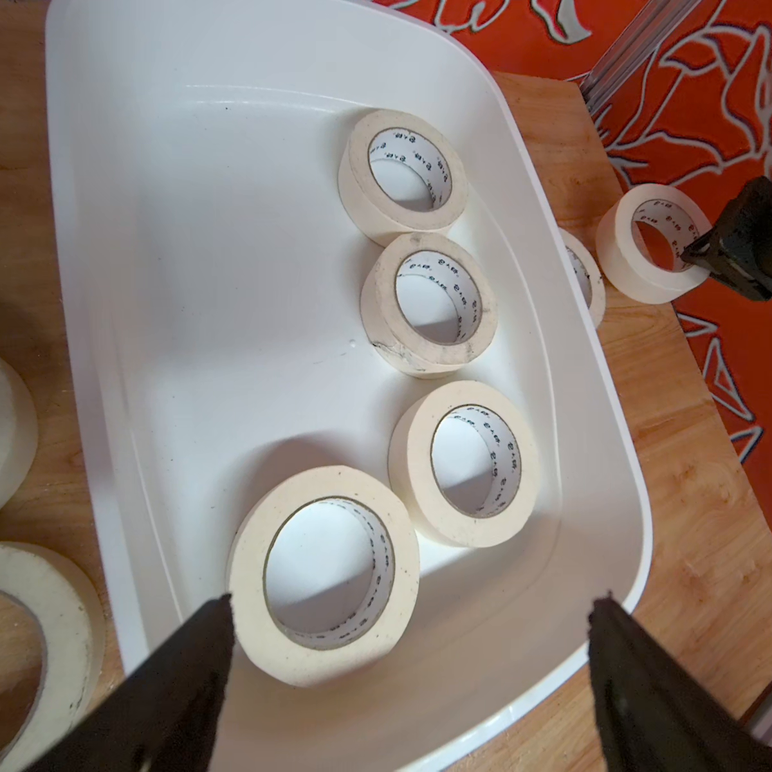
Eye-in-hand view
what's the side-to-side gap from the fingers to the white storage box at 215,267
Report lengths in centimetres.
left by 14.0
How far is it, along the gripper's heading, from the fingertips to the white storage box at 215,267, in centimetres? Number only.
25.9
